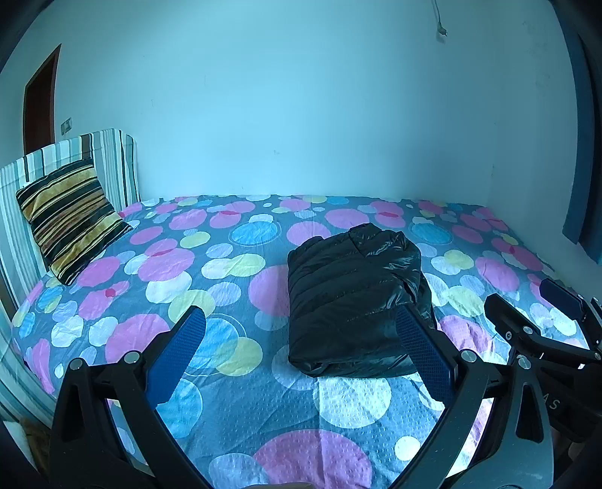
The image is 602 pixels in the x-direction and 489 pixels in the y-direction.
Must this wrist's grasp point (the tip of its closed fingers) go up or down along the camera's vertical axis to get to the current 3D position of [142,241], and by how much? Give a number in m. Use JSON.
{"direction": "up", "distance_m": 0.039}

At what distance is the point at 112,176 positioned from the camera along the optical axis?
0.794 meters

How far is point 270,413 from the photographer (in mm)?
236

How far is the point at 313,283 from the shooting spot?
363 mm

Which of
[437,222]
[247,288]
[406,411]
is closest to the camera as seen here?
[406,411]

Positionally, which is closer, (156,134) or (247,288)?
(247,288)

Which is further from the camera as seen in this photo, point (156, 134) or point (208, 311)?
point (156, 134)

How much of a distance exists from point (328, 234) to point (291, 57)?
2.429ft

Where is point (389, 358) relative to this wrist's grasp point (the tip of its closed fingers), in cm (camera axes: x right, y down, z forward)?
(11.4, 11.5, 12.8)

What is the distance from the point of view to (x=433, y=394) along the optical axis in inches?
2.54

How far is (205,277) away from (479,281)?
27.03 inches

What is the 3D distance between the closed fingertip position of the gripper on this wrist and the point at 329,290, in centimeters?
19.9

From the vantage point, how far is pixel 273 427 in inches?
8.52

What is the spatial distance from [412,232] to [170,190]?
110.9 cm

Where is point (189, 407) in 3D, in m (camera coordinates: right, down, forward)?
(-0.152, 0.223, 0.229)

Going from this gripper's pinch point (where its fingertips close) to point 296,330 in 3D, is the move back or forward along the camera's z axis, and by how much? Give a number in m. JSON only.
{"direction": "forward", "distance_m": 0.160}

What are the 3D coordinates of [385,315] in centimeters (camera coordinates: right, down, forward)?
(10.0, 8.6, 25.4)

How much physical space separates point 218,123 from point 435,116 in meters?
0.962

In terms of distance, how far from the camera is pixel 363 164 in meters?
0.937

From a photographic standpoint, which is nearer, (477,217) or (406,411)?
(406,411)

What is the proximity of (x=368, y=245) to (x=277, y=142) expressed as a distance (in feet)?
2.309

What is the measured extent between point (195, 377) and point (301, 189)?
86.2cm

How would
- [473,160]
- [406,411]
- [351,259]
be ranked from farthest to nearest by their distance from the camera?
1. [473,160]
2. [351,259]
3. [406,411]

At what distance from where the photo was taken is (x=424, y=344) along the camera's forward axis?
8.0 cm

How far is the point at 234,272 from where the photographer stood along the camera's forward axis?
53.5cm

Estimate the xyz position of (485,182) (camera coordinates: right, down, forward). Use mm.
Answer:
(967, -317, 909)

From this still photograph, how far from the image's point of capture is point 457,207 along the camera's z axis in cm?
92.5
